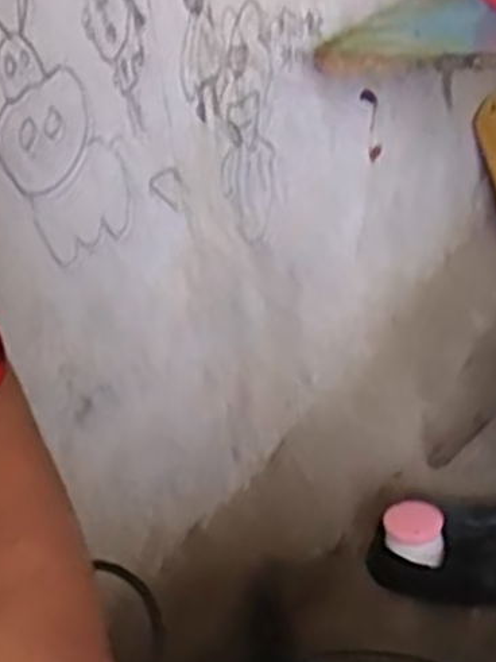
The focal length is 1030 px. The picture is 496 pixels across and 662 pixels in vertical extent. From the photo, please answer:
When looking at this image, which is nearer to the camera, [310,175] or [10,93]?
[10,93]

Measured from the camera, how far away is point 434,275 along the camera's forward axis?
1.45 m

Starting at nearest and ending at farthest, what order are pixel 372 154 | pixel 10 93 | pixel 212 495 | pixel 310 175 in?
1. pixel 10 93
2. pixel 212 495
3. pixel 310 175
4. pixel 372 154

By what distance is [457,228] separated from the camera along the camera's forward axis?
1.56 m

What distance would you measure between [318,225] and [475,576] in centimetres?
40.0

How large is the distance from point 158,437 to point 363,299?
17.63 inches

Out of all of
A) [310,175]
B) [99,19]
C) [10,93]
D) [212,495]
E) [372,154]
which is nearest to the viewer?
[10,93]

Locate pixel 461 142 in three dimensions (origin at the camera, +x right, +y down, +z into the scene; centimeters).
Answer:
(30.9, -26.8, 151.2)

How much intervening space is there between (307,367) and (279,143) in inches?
8.99

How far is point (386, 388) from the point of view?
1.30 m

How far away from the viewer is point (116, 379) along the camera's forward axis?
779mm

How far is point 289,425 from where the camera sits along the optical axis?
1.06 m

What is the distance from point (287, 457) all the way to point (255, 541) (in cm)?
11.0

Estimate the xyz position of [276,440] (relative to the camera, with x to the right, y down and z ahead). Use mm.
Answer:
(30, 111, 1038)

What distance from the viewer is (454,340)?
1436 mm

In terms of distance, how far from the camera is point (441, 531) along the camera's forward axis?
3.281 feet

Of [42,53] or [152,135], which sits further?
[152,135]

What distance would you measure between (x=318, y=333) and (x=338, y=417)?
0.12 metres

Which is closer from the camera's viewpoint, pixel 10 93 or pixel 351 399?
pixel 10 93

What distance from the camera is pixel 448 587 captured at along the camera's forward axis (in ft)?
3.21

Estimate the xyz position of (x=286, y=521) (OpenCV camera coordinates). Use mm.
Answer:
(39, 194, 1030)

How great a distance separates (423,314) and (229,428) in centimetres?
57.8

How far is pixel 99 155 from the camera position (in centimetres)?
75.8
